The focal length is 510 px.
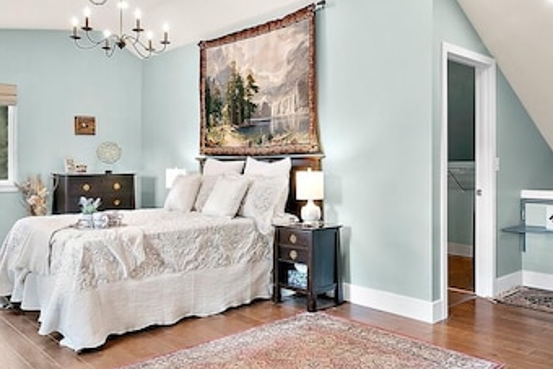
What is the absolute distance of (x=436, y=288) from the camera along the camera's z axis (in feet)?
12.6

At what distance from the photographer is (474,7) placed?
13.3 ft

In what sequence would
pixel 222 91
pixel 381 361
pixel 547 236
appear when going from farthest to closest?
1. pixel 222 91
2. pixel 547 236
3. pixel 381 361

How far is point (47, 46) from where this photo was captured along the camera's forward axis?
6.37 metres

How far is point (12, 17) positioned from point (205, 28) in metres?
2.01

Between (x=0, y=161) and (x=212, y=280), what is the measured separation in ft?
11.9

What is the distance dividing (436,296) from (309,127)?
72.8 inches

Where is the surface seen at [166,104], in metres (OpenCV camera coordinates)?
(-1.44, -1.05, 6.76)

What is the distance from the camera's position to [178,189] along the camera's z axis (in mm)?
5144

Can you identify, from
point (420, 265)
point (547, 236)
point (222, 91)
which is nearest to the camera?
point (420, 265)

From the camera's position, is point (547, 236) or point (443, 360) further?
point (547, 236)

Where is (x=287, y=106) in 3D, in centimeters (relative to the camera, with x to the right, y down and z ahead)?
(11, -75, 492)

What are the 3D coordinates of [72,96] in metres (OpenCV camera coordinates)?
(-2.60, -1.12, 6.62)

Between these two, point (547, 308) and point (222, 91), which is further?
point (222, 91)

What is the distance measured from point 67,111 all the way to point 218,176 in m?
2.70

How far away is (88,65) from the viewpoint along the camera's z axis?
6.75 meters

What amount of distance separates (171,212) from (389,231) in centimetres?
213

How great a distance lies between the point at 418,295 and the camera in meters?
3.86

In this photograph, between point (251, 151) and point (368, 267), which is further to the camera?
point (251, 151)

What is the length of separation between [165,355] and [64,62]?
15.3 feet

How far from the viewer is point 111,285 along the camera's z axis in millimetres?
3529

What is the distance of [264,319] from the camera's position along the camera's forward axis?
3.94 metres

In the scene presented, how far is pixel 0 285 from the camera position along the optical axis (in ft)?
14.0
